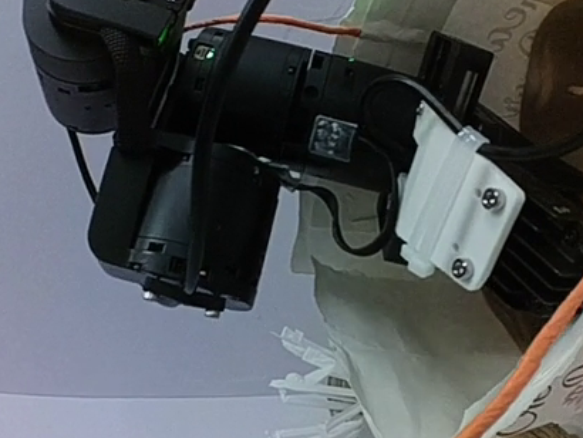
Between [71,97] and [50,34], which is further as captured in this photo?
[71,97]

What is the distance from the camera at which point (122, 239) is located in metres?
0.17

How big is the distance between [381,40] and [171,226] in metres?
0.13

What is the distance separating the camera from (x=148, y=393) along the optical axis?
0.78 metres

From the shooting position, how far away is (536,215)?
12.5 centimetres

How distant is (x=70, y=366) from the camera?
2.332 feet

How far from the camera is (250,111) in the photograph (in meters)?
0.19

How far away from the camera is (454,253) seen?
0.15m

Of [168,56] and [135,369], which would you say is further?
[135,369]

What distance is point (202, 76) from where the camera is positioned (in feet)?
0.62

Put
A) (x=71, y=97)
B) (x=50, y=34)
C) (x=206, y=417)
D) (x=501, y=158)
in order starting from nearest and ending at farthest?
(x=501, y=158)
(x=50, y=34)
(x=71, y=97)
(x=206, y=417)

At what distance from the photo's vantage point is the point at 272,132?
0.20 meters

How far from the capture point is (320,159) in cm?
19.8

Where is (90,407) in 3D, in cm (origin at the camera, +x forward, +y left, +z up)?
(73.0, 34.6, -31.3)

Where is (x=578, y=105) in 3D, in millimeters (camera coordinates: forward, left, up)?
(228, -156, 64)

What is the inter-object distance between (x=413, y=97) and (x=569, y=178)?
0.09m

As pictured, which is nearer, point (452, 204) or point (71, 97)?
point (452, 204)

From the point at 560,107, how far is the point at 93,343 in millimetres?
707

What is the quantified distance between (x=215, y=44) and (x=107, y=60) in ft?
0.15

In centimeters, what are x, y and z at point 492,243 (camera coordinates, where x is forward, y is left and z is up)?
(13.3, -5.9, -0.7)

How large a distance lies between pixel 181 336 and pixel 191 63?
612 millimetres

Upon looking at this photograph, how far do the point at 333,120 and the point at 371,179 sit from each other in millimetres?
30

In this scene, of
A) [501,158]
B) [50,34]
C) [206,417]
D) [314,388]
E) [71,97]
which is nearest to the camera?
[501,158]
